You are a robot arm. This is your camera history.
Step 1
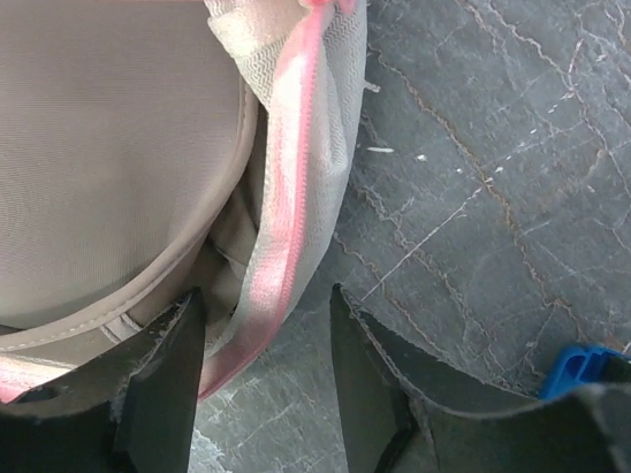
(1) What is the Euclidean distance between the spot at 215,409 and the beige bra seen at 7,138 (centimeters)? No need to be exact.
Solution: 11 cm
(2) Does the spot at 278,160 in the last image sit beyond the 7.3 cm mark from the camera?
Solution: Yes
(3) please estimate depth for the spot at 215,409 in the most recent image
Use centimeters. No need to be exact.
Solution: 17 cm
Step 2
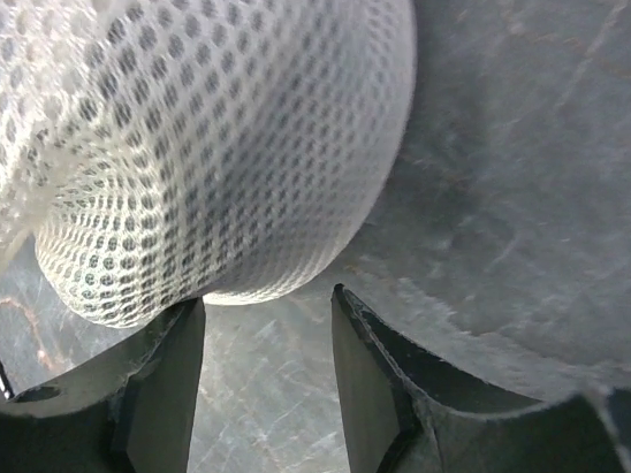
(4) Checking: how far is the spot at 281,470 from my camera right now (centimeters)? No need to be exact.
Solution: 20 cm
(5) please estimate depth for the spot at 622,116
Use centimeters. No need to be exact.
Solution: 14 cm
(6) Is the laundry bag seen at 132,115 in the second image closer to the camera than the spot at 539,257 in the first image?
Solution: Yes
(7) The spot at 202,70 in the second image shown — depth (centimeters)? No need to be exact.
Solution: 9 cm
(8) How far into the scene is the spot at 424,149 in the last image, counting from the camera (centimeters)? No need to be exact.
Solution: 17 cm
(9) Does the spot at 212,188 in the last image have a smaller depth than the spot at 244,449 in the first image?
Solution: Yes
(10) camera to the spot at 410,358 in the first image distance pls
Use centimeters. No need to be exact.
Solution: 9 cm
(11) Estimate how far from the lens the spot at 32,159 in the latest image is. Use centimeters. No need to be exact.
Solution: 9 cm
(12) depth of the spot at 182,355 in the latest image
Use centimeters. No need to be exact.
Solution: 10 cm
